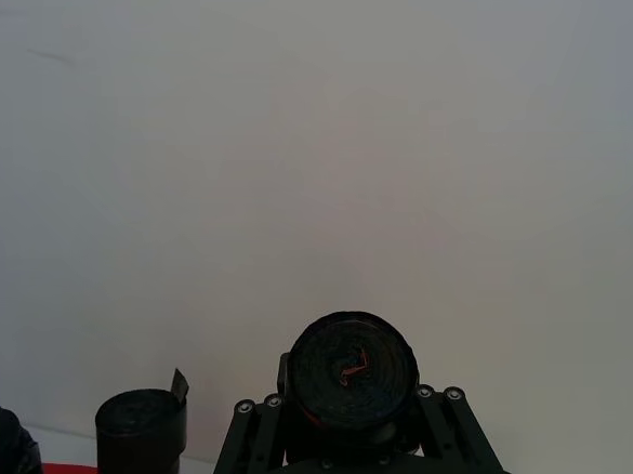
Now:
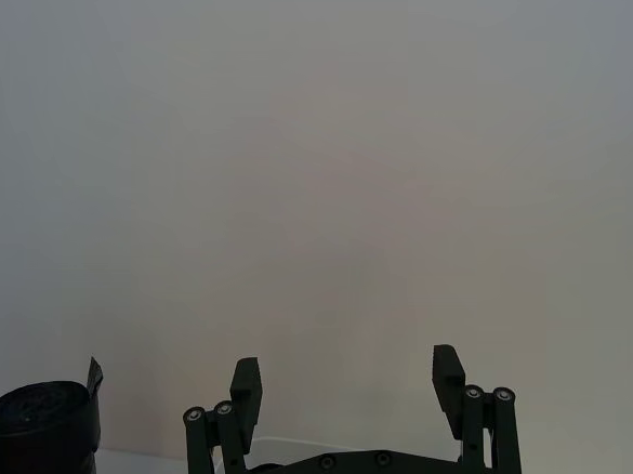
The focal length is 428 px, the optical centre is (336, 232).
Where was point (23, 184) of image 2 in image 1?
[118, 208]
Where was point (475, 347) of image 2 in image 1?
[528, 377]
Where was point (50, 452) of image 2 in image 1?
[150, 453]
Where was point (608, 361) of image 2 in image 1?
out of view
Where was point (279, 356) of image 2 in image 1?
hidden
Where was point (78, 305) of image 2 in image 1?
[156, 318]
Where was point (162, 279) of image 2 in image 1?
[235, 299]
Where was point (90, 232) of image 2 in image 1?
[173, 253]
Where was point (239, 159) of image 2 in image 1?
[314, 193]
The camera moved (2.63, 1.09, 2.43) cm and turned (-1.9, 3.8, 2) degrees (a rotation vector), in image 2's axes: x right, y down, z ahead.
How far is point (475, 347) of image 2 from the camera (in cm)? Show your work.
Match in image 1: (528, 377)
Lens distortion: small
Corrected for the turn = (528, 377) rotated by (1.9, -3.8, -2) degrees = (498, 352)
Disparity in x = 498 - 475 = 23 px
Pixels from centre = 498 - 336 = 162 px
Depth = (focal length × move right - pixels from centre × move ahead) / disparity = (428 × 2.63 - 162 × 2.43) / 23 = (1125.64 - 393.66) / 23 = 731.98 / 23 = 31.8 cm
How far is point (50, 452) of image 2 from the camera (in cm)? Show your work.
Match in image 1: (150, 453)
Lens distortion: small
Corrected for the turn = (150, 453) rotated by (1.9, -3.8, -2) degrees = (127, 449)
Disparity in x = 127 - 50 = 77 px
Pixels from centre = 127 - 336 = -209 px
Depth = (focal length × move right - pixels from centre × move ahead) / disparity = (428 × 2.63 - (-209) × 2.43) / 77 = (1125.64 - (-507.87)) / 77 = 1633.51 / 77 = 21.2 cm
